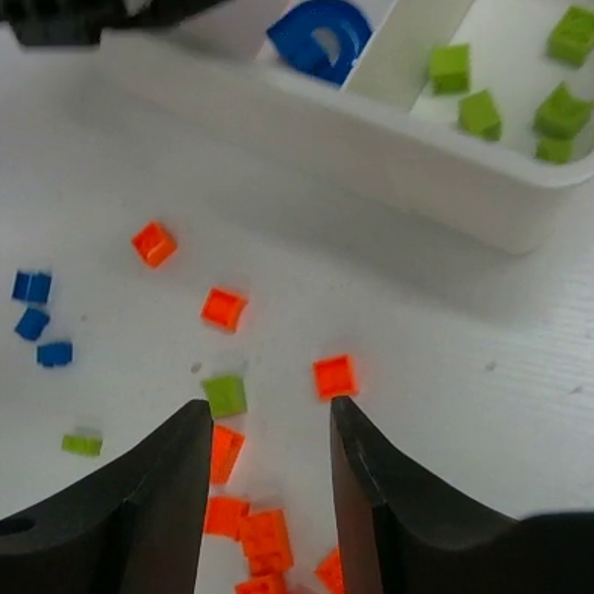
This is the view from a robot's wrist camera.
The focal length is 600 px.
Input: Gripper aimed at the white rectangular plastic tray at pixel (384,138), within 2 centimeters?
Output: no
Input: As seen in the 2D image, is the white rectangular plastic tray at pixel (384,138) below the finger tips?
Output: no
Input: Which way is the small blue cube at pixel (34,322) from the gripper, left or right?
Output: left
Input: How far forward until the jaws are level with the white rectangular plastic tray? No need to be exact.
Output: about 8 centimeters
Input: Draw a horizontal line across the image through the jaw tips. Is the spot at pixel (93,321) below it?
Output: no
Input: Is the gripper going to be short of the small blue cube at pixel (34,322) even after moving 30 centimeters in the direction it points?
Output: no
